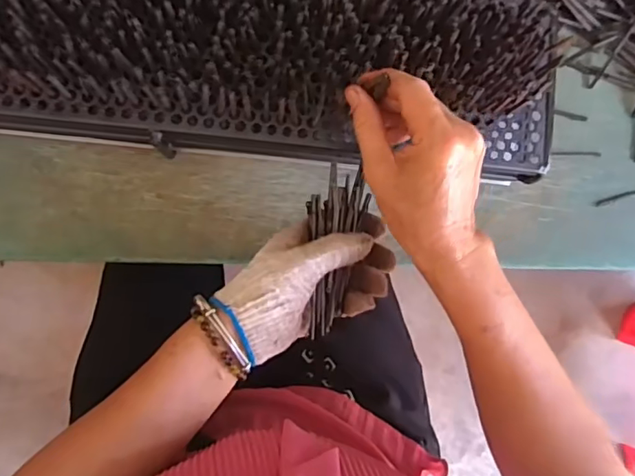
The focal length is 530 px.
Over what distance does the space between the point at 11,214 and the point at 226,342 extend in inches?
9.37

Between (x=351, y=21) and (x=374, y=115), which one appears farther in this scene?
(x=351, y=21)

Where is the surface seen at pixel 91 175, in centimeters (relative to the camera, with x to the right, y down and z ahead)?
(-19.9, -5.5, 47.1)

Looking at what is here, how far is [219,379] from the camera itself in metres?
0.367

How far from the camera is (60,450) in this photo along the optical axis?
343 millimetres

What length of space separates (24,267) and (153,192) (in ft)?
2.231

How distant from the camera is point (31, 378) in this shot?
1.026 meters

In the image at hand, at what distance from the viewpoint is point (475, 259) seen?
0.344 metres

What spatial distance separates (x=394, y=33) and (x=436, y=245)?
159 millimetres

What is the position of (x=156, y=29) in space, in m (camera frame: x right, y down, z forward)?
(-0.111, -0.144, 0.370)

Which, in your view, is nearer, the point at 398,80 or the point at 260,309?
the point at 398,80

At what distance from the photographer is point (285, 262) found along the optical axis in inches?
14.34

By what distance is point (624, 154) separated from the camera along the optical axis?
1.746 feet

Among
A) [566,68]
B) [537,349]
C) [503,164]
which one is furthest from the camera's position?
[566,68]

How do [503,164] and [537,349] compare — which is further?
[503,164]

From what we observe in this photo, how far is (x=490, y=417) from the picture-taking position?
37.6 centimetres

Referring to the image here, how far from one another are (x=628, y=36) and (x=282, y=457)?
19.65 inches

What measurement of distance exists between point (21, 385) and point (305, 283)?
0.898 meters

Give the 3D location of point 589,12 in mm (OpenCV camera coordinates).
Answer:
(263, -218, 517)

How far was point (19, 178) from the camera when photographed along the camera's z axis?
18.08 inches

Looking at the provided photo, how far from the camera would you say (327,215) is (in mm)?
406

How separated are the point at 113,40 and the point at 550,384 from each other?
370 millimetres

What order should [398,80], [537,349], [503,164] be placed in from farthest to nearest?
1. [503,164]
2. [537,349]
3. [398,80]
